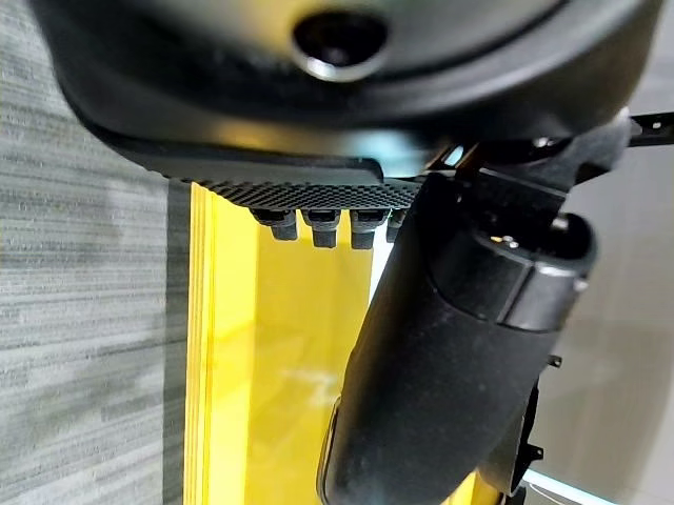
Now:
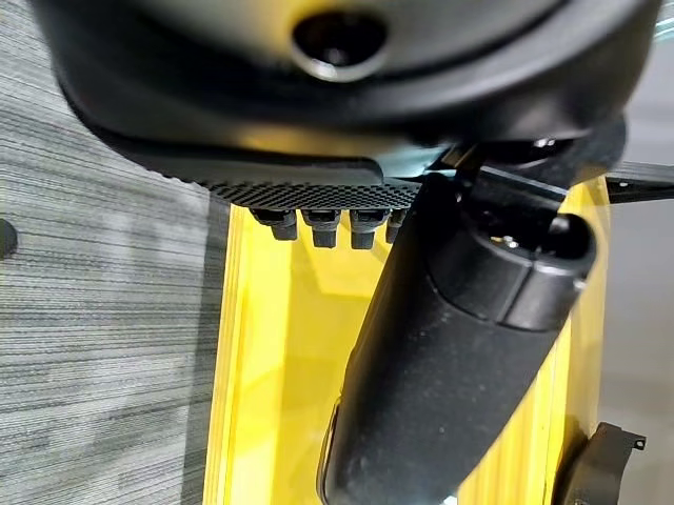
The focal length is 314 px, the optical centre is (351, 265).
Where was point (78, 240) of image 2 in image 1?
[31, 179]
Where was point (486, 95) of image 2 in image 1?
on the gripper
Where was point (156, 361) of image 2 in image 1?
[127, 303]
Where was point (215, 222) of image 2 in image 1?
hidden
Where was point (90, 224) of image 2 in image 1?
[42, 163]
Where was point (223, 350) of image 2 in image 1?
[195, 290]
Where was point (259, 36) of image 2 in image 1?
on the gripper
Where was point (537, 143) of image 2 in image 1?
on the gripper
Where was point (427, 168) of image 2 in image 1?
on the gripper
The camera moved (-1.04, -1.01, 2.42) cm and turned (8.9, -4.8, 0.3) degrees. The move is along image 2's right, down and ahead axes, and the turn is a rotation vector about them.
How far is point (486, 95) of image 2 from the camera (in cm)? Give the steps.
In image 1: it moves with the camera, so can't triangulate
Estimated depth ≈ 4.5 cm
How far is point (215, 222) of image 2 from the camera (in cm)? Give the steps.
In image 1: hidden, so can't triangulate
Estimated depth ≈ 62.8 cm
